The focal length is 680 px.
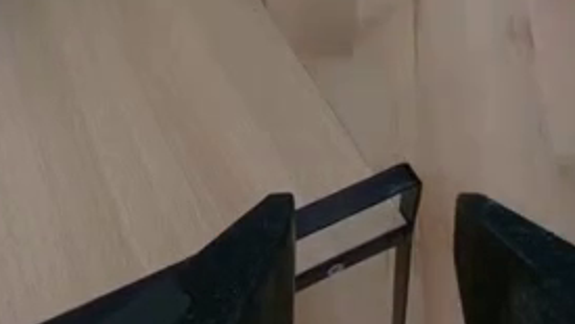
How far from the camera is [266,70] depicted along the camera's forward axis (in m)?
0.313

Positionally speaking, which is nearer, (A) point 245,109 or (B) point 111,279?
(B) point 111,279

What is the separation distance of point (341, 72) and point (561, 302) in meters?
0.440

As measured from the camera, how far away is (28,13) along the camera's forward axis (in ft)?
1.125

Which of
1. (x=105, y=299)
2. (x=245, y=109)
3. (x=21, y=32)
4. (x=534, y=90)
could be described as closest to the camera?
(x=105, y=299)

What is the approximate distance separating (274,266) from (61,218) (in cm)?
20.8

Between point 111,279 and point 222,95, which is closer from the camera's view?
point 111,279

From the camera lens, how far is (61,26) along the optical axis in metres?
0.336

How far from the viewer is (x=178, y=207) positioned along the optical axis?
272mm

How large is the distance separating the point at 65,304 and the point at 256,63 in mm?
133

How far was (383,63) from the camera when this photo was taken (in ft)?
1.660

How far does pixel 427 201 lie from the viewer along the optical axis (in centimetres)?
43.7

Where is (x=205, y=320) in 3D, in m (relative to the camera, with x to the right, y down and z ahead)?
(-0.008, 0.015, 0.067)

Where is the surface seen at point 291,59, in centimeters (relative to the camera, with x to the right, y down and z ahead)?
(0.2, -4.8, 31.6)

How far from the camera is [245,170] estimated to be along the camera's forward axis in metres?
0.281

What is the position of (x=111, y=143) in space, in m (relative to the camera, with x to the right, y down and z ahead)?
(-0.074, -0.008, 0.292)

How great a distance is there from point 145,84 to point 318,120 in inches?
3.22

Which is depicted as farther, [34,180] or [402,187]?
[34,180]

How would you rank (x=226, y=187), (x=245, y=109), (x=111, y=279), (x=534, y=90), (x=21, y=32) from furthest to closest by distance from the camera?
(x=534, y=90) → (x=21, y=32) → (x=245, y=109) → (x=226, y=187) → (x=111, y=279)

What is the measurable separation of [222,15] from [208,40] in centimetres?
1.8

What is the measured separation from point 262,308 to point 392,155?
1.280ft

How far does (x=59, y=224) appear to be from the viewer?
0.887 ft

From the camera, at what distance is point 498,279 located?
0.087 meters
